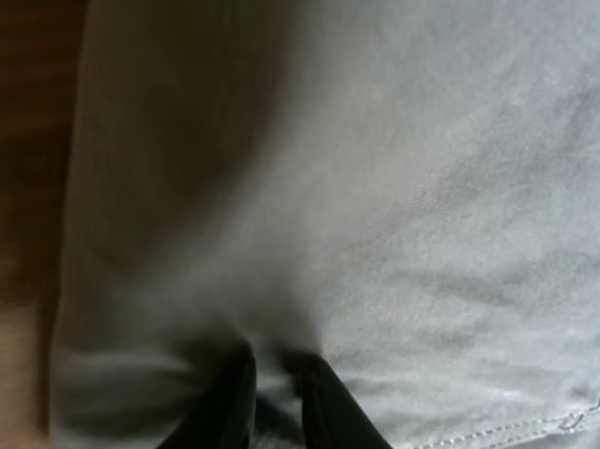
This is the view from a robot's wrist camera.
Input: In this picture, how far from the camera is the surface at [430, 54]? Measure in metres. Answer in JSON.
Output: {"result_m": 0.088}
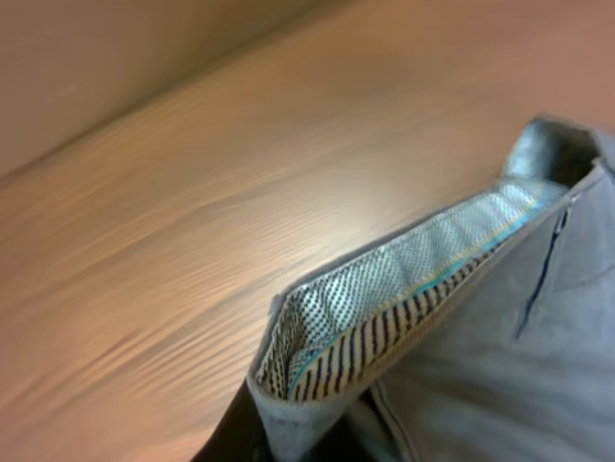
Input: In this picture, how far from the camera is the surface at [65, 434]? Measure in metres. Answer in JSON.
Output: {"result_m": 0.434}
